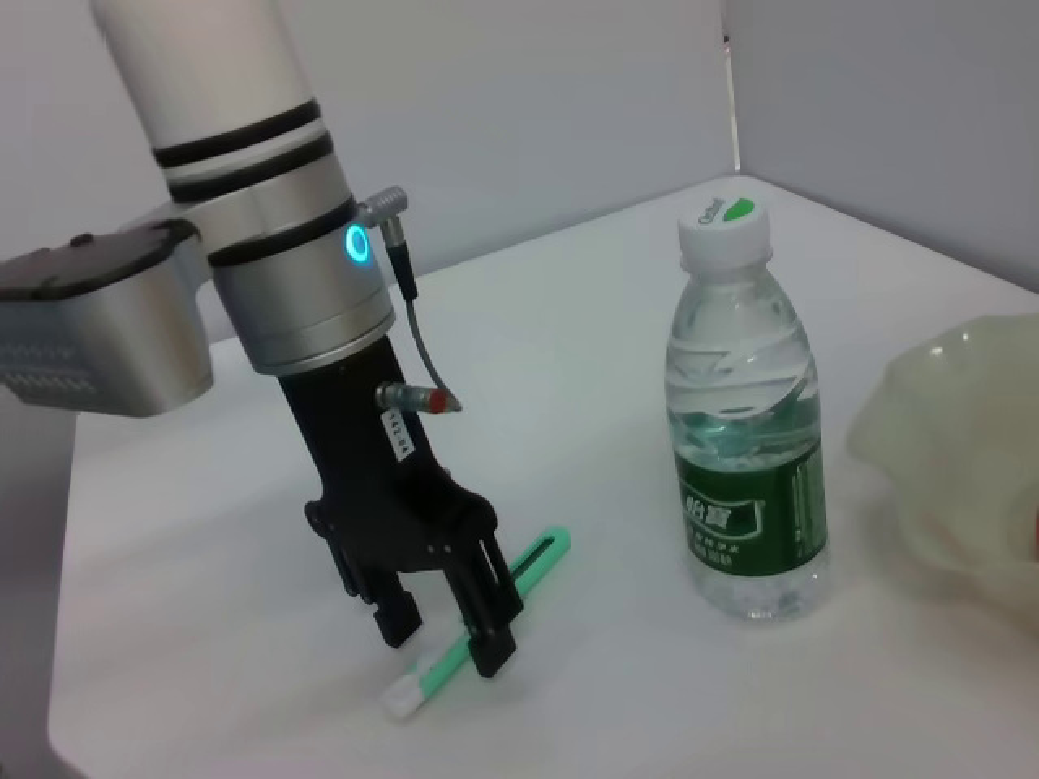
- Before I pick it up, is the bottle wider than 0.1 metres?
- no
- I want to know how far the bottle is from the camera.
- I'd estimate 0.363 metres.
